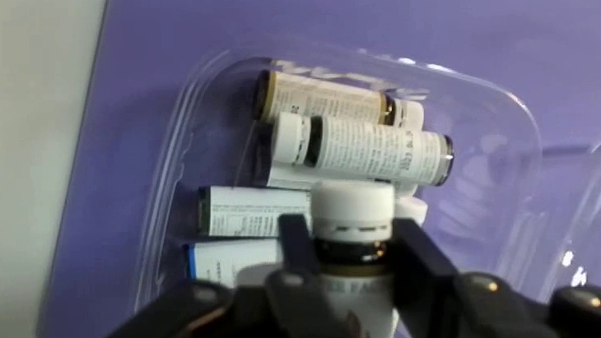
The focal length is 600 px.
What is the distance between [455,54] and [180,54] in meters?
0.14

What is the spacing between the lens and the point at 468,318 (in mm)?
118

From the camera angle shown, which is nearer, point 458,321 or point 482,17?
point 458,321

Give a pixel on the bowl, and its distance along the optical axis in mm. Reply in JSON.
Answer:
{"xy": [524, 118], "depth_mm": 322}

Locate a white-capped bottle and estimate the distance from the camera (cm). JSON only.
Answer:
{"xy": [352, 209], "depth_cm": 15.7}

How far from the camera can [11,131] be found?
0.28 metres

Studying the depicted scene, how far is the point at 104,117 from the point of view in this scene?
0.948 ft

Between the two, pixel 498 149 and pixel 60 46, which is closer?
pixel 60 46

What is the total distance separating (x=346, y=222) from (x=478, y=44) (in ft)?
0.61

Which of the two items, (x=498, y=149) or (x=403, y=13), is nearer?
(x=403, y=13)

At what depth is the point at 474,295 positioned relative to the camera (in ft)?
0.41

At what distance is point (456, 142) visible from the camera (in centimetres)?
32.0

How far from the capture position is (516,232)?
33.8 centimetres

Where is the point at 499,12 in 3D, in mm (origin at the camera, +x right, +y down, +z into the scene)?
(95, -75, 306)

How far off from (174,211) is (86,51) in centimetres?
9.0

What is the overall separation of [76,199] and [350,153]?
0.14 metres

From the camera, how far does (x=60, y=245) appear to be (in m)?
0.30

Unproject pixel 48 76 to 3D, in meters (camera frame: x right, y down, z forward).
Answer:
(-0.120, -0.044, 0.281)

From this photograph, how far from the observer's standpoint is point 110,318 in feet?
1.03
